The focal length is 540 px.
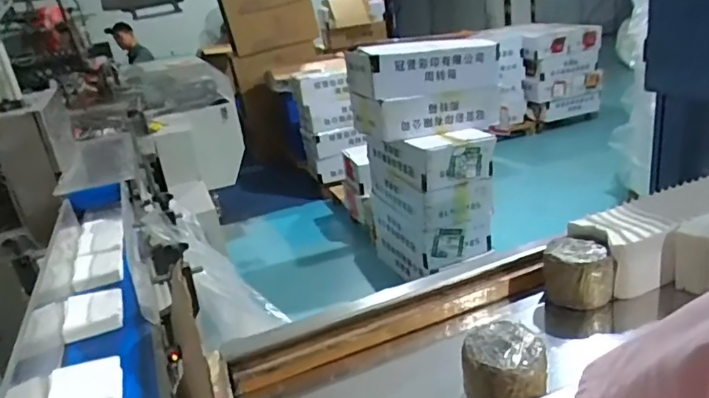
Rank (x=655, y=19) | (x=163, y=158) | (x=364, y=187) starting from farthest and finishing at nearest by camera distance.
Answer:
1. (x=364, y=187)
2. (x=163, y=158)
3. (x=655, y=19)

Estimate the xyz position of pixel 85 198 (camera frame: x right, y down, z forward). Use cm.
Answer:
(-67.5, -0.1, 135.0)

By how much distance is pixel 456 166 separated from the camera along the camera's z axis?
230.9 cm

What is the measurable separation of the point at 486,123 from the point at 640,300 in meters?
2.00

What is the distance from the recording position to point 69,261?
116.6 cm

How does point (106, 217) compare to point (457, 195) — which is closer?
point (106, 217)

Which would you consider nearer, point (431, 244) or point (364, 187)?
point (431, 244)

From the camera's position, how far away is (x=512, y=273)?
2.663 ft

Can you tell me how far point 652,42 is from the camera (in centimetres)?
110.6

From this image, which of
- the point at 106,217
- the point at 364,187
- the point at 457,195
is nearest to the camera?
the point at 106,217

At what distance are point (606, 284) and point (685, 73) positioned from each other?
2.174 feet

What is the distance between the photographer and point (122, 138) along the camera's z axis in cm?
208.9

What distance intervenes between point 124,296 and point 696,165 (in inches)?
55.47

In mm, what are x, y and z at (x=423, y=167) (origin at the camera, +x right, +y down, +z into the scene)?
(294, -136, 2296)

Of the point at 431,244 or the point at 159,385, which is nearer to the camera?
the point at 159,385

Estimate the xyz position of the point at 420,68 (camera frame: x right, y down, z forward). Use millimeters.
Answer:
(274, -546, 2244)

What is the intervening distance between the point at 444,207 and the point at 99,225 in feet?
4.64

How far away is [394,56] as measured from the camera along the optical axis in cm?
222.0

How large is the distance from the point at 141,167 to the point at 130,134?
162 millimetres

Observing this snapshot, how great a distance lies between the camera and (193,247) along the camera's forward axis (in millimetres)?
1279

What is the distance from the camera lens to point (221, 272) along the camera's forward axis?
1.37 m

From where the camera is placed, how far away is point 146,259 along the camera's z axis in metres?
1.25

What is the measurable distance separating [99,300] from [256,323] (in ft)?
1.62
